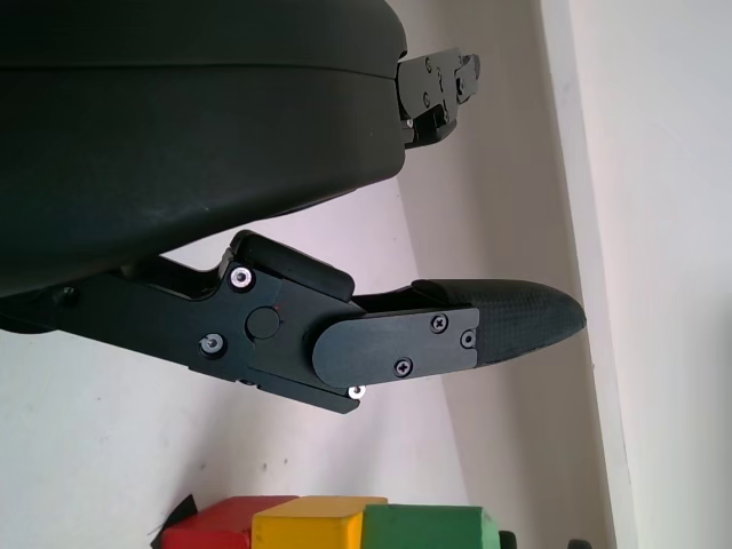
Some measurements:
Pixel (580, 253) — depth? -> The range from the camera to pixel (580, 253) is 45.2 cm.
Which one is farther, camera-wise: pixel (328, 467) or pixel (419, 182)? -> Of the pair pixel (328, 467) and pixel (419, 182), the one farther out is pixel (419, 182).
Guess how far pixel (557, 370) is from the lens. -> In camera coordinates, pixel (557, 370) has a depth of 52.4 cm.
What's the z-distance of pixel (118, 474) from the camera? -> Pixel (118, 474) appears at a camera distance of 17.2 cm.
